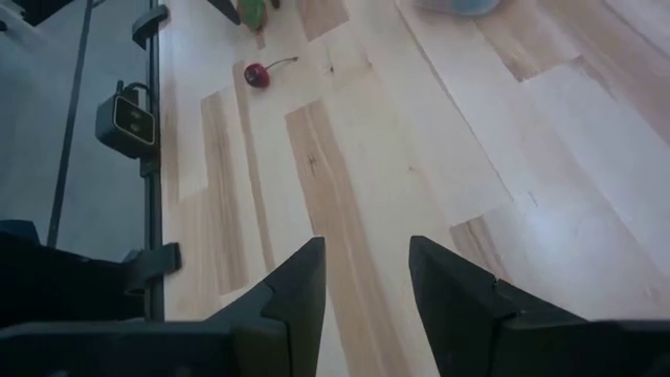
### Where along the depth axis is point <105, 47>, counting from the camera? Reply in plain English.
It's roughly 2272mm from the lens.

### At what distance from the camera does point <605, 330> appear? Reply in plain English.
Depth: 37mm.

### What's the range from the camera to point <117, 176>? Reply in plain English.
That's 1667mm.

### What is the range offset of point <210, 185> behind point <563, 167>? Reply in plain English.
Approximately 100mm.

